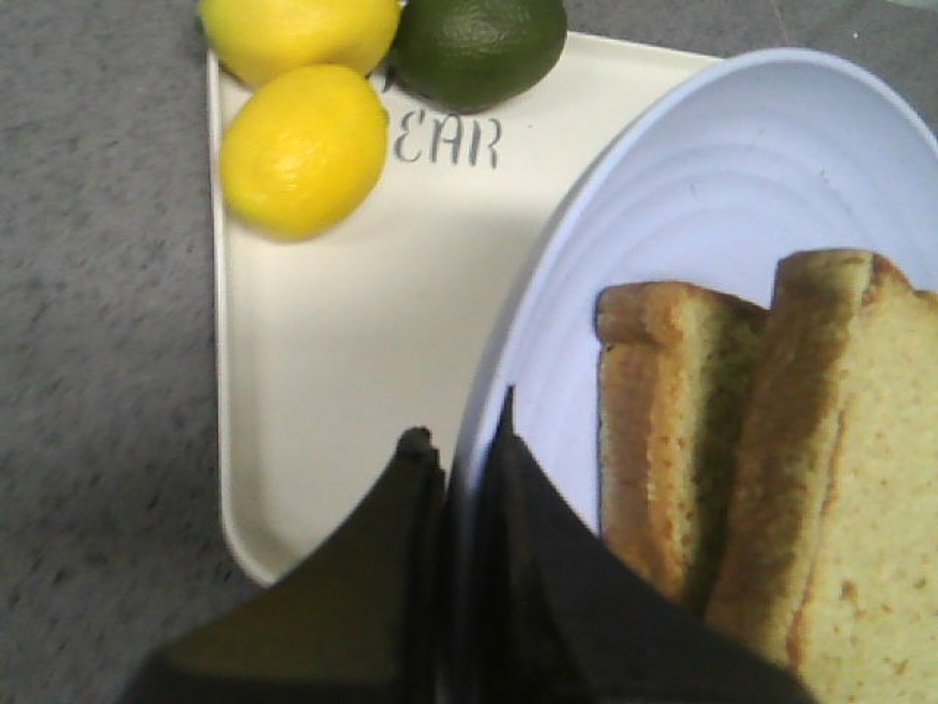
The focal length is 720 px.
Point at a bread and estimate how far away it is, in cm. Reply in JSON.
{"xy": [679, 341], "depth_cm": 17.2}
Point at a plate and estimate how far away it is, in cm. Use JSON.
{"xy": [353, 329], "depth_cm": 31.2}
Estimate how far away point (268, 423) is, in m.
0.284
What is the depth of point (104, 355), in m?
0.271
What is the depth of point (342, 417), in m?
0.296
